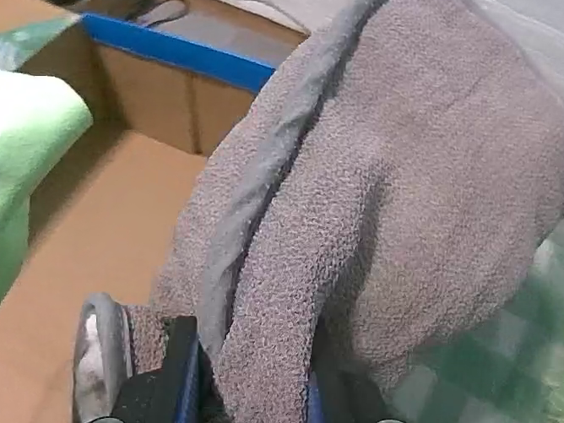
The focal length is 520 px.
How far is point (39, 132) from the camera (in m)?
0.175
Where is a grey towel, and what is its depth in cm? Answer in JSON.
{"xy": [390, 187], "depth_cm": 12.3}
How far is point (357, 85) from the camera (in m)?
0.129
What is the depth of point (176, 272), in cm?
12.5
